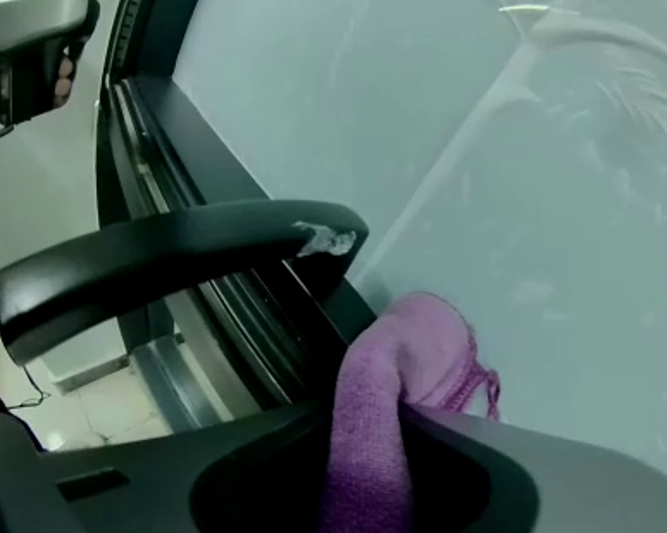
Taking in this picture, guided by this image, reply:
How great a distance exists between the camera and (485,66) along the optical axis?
0.297 ft

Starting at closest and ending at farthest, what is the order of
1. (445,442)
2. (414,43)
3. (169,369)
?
(445,442), (414,43), (169,369)

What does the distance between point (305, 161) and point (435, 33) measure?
110 mm

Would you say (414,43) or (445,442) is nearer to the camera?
(445,442)

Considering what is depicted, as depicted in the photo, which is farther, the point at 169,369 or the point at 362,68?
the point at 169,369

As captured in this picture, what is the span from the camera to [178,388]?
0.817 metres

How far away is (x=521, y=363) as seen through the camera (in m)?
0.109

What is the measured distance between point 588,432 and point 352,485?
0.137 meters

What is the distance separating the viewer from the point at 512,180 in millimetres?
96

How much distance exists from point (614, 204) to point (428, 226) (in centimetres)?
8.8

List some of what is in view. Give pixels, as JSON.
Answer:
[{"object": "purple cloth", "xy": [411, 361]}, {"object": "dark curved bar", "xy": [171, 257]}]

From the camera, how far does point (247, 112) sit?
0.205m

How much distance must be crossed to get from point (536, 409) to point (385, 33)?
0.230 metres

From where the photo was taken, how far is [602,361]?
8.1cm

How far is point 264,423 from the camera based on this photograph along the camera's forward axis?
7.8cm

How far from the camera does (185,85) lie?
276mm

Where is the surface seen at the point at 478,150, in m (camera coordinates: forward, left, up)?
(0.103, -0.065, 0.055)

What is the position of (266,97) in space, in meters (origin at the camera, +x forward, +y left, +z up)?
(0.187, 0.056, 0.132)
